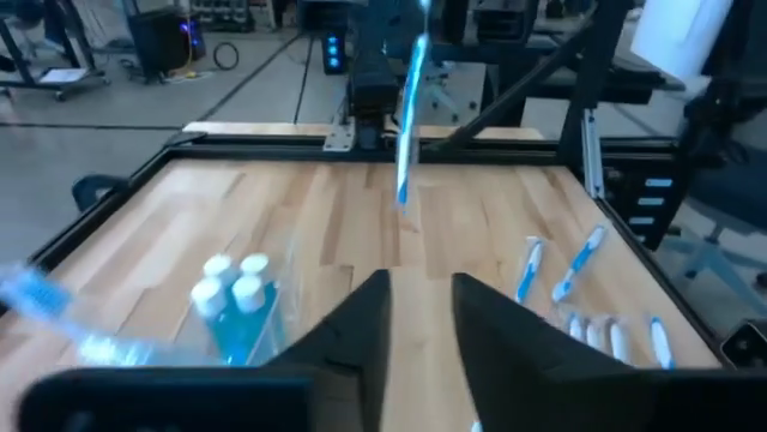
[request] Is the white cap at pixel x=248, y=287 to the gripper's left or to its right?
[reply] Left.
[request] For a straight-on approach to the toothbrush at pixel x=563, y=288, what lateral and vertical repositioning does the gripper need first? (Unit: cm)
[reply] 18.7 cm to the right and 16.6 cm down.
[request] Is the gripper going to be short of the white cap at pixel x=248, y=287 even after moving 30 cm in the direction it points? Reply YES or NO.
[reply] NO.
